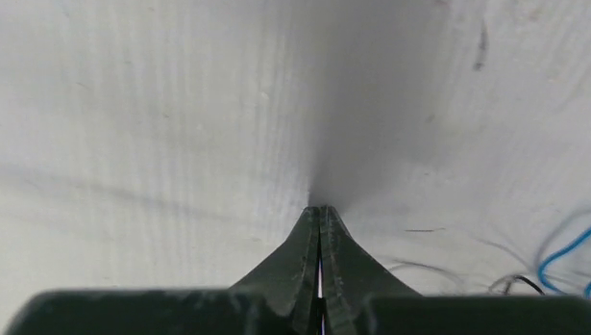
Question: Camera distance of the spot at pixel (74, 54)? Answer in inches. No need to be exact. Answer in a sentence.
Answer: In this image, the depth of the spot at pixel (74, 54) is roughly 5 in.

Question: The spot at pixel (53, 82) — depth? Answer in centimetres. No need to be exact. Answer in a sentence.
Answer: In this image, the depth of the spot at pixel (53, 82) is roughly 14 cm.

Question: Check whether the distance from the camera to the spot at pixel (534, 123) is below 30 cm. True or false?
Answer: true

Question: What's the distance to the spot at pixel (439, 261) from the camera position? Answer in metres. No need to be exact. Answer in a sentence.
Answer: From the lens, the spot at pixel (439, 261) is about 0.16 m away.

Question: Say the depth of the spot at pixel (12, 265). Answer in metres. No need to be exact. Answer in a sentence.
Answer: The z-distance from the camera to the spot at pixel (12, 265) is 0.20 m.

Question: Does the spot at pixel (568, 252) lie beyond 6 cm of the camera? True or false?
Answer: true

